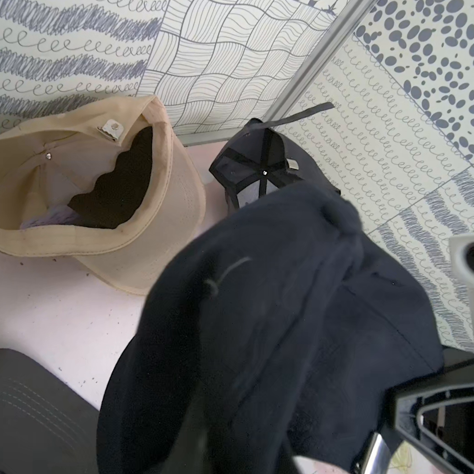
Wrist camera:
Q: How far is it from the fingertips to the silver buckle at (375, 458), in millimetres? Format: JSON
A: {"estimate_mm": 105}
